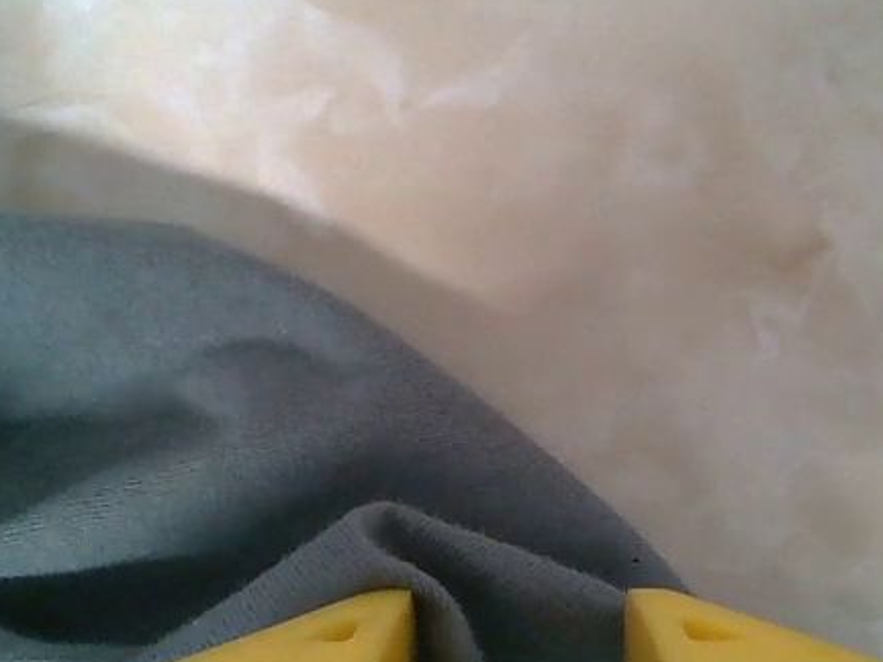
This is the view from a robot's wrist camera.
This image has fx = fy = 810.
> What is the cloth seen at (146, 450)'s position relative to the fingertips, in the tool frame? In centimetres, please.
Left: 5 cm, up: 1 cm, forward: 3 cm.
